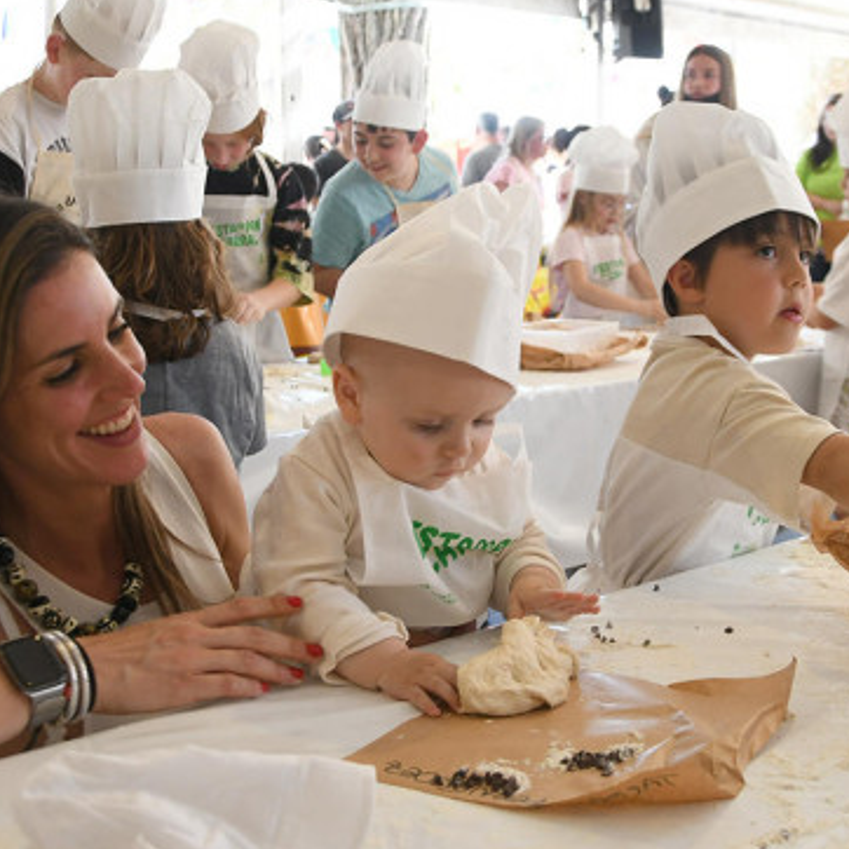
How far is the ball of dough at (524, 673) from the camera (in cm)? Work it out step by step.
Opposite edges: (458, 667), (578, 667)
Real size ≈ 13.2 cm
Apparent size = 578 − 458 = 120 px
Focal length ≈ 1140 px
Depth = focal length × real size / apparent size = 1140 × 13.2 / 120 = 125.4 cm
